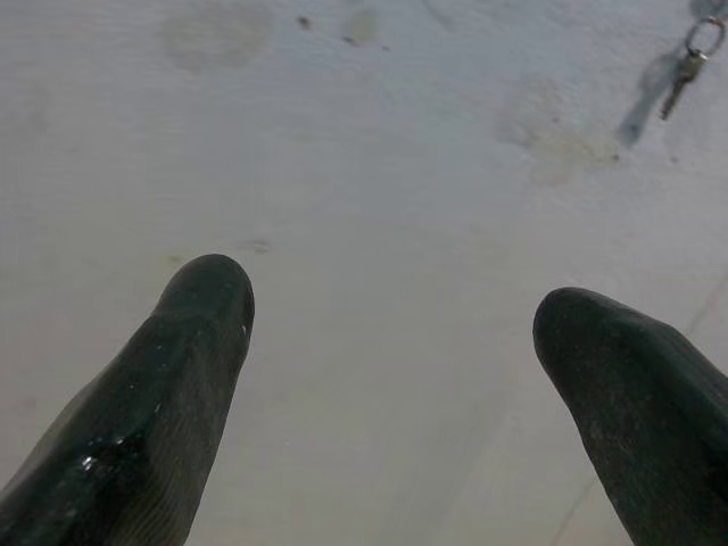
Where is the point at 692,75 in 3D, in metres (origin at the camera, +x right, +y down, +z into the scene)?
(0.245, -0.147, 0.345)

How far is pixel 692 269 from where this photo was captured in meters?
0.445

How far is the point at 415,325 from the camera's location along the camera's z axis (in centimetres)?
45.5

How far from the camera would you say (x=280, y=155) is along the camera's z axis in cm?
36.4

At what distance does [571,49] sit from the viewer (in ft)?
1.119

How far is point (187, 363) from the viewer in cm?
6.7

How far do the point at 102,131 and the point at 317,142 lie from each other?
0.161 m

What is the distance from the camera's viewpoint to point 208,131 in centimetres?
35.1

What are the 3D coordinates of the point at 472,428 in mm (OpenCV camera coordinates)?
(121, 182, 530)

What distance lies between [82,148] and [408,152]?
252mm

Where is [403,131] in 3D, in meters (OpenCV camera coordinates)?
(0.028, -0.110, 0.362)

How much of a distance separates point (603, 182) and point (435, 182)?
0.484ft

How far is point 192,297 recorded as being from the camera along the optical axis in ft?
0.268

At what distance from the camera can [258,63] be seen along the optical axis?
1.085 feet

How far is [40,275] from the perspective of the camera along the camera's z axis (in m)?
0.399

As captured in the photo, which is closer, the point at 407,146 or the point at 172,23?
the point at 172,23

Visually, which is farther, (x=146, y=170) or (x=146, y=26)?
(x=146, y=170)

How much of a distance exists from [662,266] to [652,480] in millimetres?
447

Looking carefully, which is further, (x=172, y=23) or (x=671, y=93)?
(x=671, y=93)

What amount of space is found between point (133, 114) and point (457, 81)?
243mm
